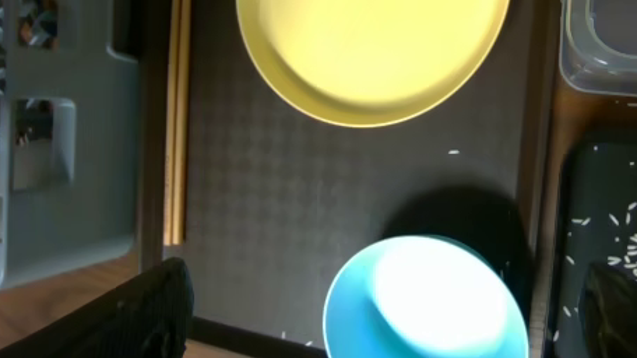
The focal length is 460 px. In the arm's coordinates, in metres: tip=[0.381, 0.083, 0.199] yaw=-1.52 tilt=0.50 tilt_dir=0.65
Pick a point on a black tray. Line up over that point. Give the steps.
Black tray: at (605, 183)
Where the gripper would land: (476, 184)
Error right in the picture: about 0.075 m
Error up in the picture: about 0.003 m
Picture right, in the arm's axes = (cos(yaw), sin(yaw)) = (cos(-1.52), sin(-1.52)) = (0.051, -0.999)
Picture up, in the arm's axes = (-sin(yaw), cos(yaw)) = (0.999, 0.051)
Move = error right * picture right + error up * picture up = 0.075 * (0.051, -0.999) + 0.003 * (0.999, 0.051) = (0.007, -0.075) m
New position = tip + move = (0.381, 0.083) + (0.007, -0.075) = (0.388, 0.008) m
Length of the move = sqrt(0.007^2 + (-0.075)^2) = 0.075 m
Already lined up (within 0.02 m)? 0.075 >= 0.02, so no
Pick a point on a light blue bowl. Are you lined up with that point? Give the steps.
Light blue bowl: at (379, 355)
Where the gripper would land: (476, 184)
Error right in the picture: about -0.059 m
Error up in the picture: about -0.109 m
Picture right, in the arm's axes = (cos(yaw), sin(yaw)) = (cos(-1.52), sin(-1.52)) = (0.051, -0.999)
Picture up, in the arm's axes = (-sin(yaw), cos(yaw)) = (0.999, 0.051)
Move = error right * picture right + error up * picture up = -0.059 * (0.051, -0.999) + (-0.109) * (0.999, 0.051) = (-0.112, 0.053) m
New position = tip + move = (0.381, 0.083) + (-0.112, 0.053) = (0.269, 0.136) m
Length of the move = sqrt((-0.112)^2 + 0.053^2) = 0.124 m
Lined up (within 0.02 m)? 0.124 >= 0.02, so no
